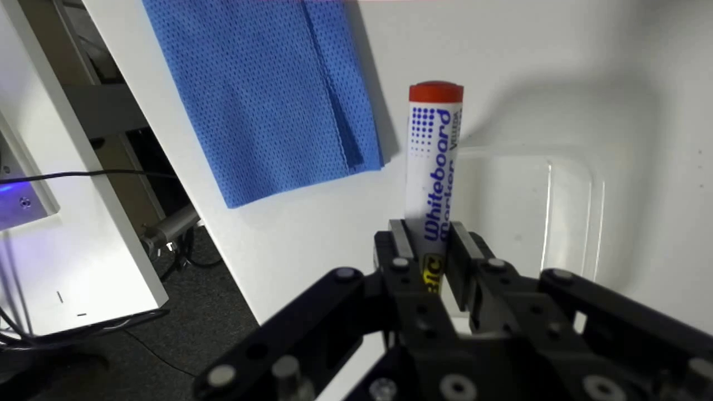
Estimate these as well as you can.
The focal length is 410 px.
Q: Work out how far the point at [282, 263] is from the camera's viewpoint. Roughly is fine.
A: It's about 34 cm away.
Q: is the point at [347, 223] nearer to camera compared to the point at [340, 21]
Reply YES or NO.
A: NO
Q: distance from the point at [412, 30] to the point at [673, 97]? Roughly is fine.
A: Around 18 cm.
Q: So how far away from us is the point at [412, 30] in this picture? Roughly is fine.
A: I'd say 27 cm.
